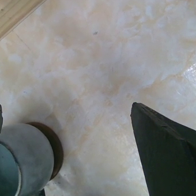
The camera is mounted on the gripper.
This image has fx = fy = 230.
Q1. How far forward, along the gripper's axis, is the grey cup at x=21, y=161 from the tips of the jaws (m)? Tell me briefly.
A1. The approach depth from the fingertips to the grey cup at x=21, y=161 is about 0.007 metres.

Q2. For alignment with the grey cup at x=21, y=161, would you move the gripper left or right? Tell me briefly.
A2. To center on the grey cup at x=21, y=161, the arm must translate left.

